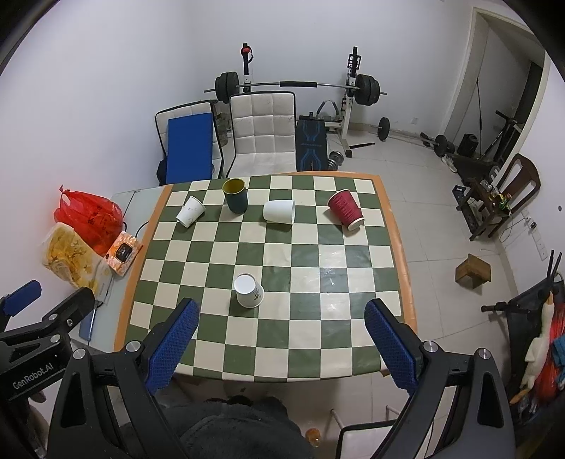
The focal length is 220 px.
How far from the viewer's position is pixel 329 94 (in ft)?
6.310

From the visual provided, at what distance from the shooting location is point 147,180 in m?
1.130

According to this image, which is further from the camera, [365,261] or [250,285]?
[365,261]

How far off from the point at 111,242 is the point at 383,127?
2.698m

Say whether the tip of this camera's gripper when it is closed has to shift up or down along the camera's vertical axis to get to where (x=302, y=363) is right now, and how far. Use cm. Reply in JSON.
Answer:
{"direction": "down", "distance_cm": 27.9}

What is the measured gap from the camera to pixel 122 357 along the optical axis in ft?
0.200

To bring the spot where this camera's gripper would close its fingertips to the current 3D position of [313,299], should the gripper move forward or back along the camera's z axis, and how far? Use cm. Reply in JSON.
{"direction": "forward", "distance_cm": 45.5}

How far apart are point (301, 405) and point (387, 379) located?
56.1 cm

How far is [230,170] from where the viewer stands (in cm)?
128.5

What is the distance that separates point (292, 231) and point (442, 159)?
108.54 inches

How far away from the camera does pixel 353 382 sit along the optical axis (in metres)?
1.064

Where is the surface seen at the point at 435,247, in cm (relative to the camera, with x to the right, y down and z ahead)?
(135.6, 5.7, 153.3)

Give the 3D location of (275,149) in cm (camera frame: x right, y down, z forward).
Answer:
(-1.9, -61.8, 139.8)

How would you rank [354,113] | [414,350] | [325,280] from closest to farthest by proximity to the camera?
[414,350] → [325,280] → [354,113]

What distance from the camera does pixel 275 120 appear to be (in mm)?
1236

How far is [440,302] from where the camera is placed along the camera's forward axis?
4.237ft

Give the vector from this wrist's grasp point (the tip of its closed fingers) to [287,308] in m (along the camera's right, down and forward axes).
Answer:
(0.024, 0.146, 0.446)

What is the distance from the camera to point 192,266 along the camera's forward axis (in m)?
0.645

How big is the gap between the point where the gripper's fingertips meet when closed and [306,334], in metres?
0.465

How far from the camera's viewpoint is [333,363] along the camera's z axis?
494mm

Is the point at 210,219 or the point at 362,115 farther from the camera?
the point at 362,115

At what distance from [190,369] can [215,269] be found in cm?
30.7

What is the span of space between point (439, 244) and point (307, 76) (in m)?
2.030

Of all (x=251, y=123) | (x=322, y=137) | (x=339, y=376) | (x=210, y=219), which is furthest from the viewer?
(x=322, y=137)

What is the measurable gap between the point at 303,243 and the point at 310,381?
406mm

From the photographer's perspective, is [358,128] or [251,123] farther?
[358,128]

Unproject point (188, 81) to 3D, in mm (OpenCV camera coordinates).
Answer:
(-826, -1462, 1490)
